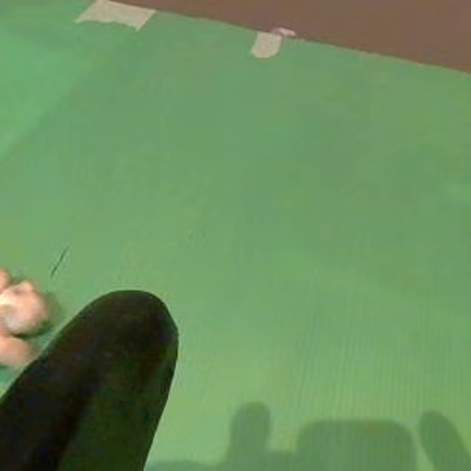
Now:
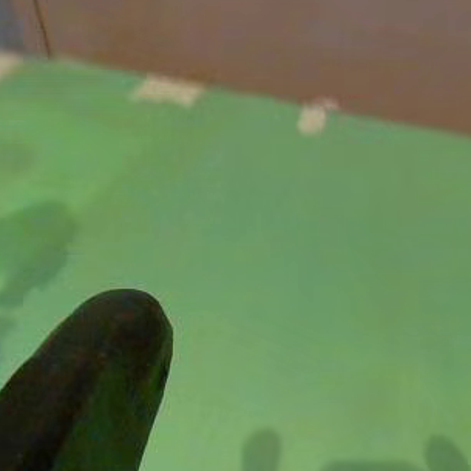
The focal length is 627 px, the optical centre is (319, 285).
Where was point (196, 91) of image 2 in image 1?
[148, 13]
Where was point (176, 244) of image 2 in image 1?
[124, 164]
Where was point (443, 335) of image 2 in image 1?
[389, 251]
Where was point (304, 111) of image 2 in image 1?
[260, 36]
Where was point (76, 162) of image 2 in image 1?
[21, 83]
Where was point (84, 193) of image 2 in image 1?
[29, 114]
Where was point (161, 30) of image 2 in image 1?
out of view
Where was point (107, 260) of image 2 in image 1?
[52, 178]
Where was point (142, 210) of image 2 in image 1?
[89, 131]
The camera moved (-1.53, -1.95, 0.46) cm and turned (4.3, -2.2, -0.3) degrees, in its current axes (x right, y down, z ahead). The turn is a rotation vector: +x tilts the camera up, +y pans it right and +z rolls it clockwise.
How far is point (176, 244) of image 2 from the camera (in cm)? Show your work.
In image 1: (124, 164)
Lens distortion: small
With the camera's turn undone = (124, 164) rotated by (-4.3, 2.2, 0.3) degrees = (153, 212)
Parallax in y = 212 − 244 = -32 px
Pixels from centre = 212 − 285 = -73 px
Depth = (focal length × move down − pixels from centre × move ahead) ÷ parallax = (627 × (-1.95) − (-73) × 0.46) ÷ (-32) = (-1222.65 − (-33.58)) ÷ (-32) = -1189.07 ÷ (-32) = 37.2 cm
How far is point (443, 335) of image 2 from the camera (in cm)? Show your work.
In image 1: (389, 251)
Lens distortion: small
With the camera's turn undone = (389, 251) rotated by (-4.3, 2.2, 0.3) degrees = (413, 298)
Parallax in y = 298 − 335 = -37 px
Pixels from centre = 298 − 285 = 13 px
Depth = (focal length × move down − pixels from centre × move ahead) ÷ parallax = (627 × (-1.95) − 13 × 0.46) ÷ (-37) = (-1222.65 − 5.98) ÷ (-37) = -1228.63 ÷ (-37) = 33.2 cm
